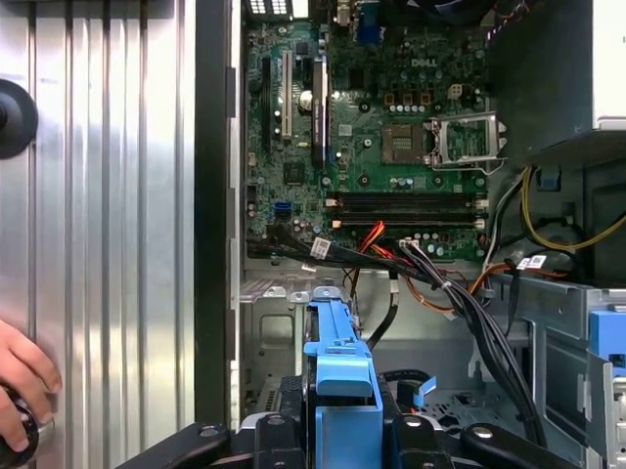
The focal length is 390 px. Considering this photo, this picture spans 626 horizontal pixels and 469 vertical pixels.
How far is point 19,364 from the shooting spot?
1.232 ft

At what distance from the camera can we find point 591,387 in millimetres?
240

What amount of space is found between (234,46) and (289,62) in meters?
0.154

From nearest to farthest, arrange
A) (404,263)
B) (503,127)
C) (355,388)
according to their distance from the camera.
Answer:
(355,388) < (404,263) < (503,127)

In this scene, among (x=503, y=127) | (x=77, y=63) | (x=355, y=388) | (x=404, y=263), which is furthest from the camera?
(x=77, y=63)

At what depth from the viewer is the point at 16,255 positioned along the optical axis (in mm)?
412

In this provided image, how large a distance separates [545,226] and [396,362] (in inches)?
8.31

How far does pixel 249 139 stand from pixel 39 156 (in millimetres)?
229

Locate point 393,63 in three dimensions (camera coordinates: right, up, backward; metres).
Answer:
(0.085, 0.179, -0.395)

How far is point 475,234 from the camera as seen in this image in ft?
1.295

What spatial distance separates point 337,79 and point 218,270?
0.837 feet

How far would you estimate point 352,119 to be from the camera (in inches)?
15.57

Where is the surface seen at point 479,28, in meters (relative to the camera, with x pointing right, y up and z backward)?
(0.170, 0.212, -0.388)

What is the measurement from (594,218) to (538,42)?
0.616 ft

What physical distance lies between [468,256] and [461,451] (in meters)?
0.316

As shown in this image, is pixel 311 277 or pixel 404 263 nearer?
pixel 404 263

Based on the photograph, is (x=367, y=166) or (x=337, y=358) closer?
(x=337, y=358)

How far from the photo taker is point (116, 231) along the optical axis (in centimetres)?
41.1

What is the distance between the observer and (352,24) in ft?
1.265

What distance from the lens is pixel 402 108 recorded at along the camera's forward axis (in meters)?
0.394

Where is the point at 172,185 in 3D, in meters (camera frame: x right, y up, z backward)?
(-0.146, 0.056, -0.409)

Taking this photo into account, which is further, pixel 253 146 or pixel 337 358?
pixel 253 146

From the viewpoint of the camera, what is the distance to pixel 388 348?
411mm
